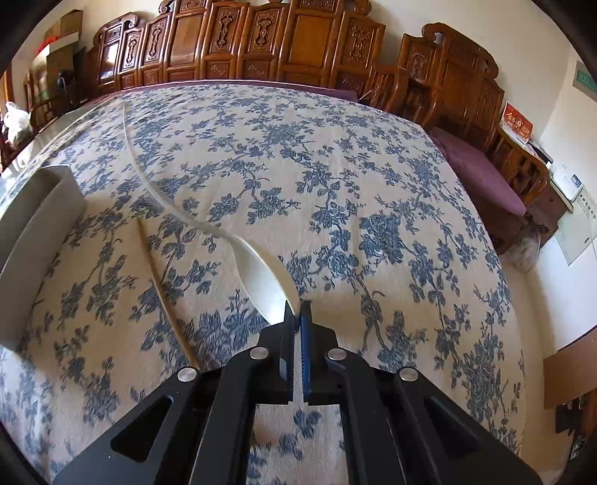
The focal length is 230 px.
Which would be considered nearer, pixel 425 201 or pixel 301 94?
pixel 425 201

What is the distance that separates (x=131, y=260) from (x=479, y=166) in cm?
107.6

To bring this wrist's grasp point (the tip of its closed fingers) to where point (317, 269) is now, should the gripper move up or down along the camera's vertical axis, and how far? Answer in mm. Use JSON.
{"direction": "up", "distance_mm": 23}

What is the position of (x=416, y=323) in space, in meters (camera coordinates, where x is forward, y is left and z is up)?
(0.158, -0.094, -0.057)

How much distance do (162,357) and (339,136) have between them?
0.36 metres

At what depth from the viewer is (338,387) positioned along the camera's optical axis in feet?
0.22

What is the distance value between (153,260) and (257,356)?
0.14 metres

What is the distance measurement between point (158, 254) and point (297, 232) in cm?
11.9

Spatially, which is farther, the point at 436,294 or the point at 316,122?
the point at 316,122

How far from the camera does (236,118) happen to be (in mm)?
329

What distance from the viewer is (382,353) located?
143 millimetres

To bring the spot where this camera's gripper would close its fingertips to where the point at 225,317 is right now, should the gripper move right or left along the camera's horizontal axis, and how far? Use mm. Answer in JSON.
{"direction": "left", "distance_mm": 49}

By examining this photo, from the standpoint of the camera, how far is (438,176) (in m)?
0.32

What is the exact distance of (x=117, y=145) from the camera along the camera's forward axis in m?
0.26

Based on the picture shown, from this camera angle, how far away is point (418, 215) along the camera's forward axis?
0.24 m

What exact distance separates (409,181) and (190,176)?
0.28 meters

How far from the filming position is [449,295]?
18.0cm

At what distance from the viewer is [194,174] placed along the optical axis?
0.23 metres

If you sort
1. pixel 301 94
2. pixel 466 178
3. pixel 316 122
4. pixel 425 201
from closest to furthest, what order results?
pixel 425 201 → pixel 316 122 → pixel 301 94 → pixel 466 178

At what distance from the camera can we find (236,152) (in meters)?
0.26

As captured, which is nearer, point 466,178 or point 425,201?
point 425,201

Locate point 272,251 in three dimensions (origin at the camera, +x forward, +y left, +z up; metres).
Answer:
(0.182, 0.020, 0.001)

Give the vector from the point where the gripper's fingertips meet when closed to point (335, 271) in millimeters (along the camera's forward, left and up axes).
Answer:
(50, -29, 21)

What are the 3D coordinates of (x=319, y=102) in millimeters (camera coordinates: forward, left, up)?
(438, -50, 338)

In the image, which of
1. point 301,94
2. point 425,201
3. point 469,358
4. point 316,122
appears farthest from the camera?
point 301,94

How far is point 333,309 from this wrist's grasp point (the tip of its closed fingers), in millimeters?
39

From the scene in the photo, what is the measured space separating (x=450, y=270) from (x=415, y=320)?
0.08 meters
